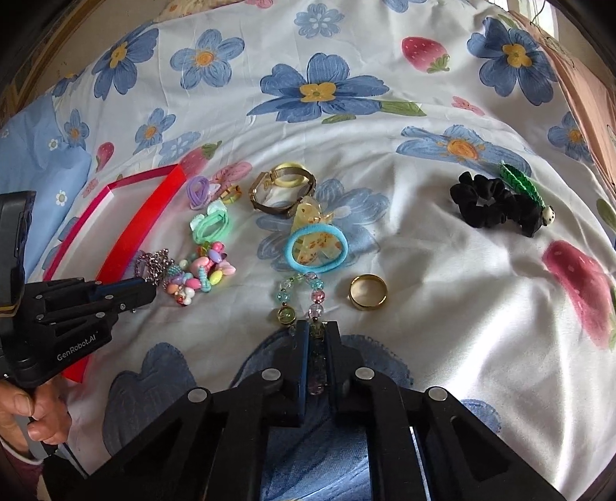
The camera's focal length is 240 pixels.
Calculate the distance from the spot at pixel 349,146 to the spot at pixel 464,128. I need it in cm. -> 19.8 cm
Is the camera closer to the spot at pixel 159,191 than to the spot at pixel 338,87? Yes or no? -> Yes
For this image, is the camera closer to the spot at pixel 349,146 or not, when compared with the spot at pixel 335,214? Yes or no? -> No
depth of the spot at pixel 464,128
I need it in cm. -> 27.0 cm
